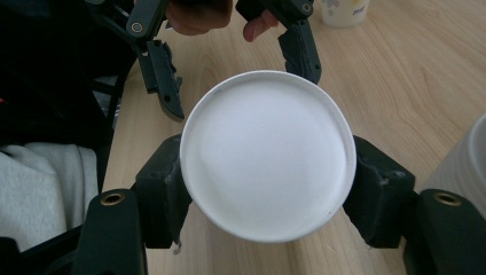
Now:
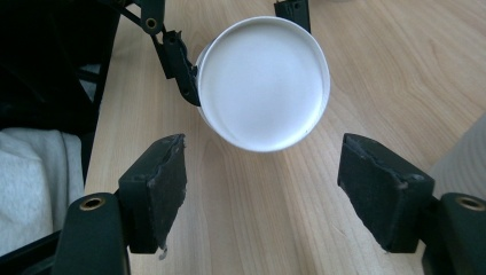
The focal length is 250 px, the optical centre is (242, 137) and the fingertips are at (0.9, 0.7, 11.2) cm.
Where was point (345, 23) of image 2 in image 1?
[343, 49]
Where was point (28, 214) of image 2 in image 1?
[41, 229]
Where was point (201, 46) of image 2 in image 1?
[208, 70]
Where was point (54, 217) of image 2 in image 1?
[69, 227]
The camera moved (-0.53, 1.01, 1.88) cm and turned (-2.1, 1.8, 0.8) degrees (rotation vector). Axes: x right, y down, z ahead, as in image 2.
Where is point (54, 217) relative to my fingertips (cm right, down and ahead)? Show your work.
In image 1: (69, 227)
Lens distortion: small
Without the rotation = (69, 227) rotated by (2.1, -1.8, -0.8) degrees = (61, 221)
Shift in x = 61 − 54 = 7 px, too small to triangulate
Estimated depth ≈ 23.7 cm
Right of the camera ≈ -18.0 cm
Down from the camera ≈ 7.7 cm
From the fingertips = (right, down, depth) − fingertips = (-18.0, 7.7, 23.7) − (0.9, 0.7, 11.2) = (-18.9, 7.0, 12.5) cm
Between the fingers? no
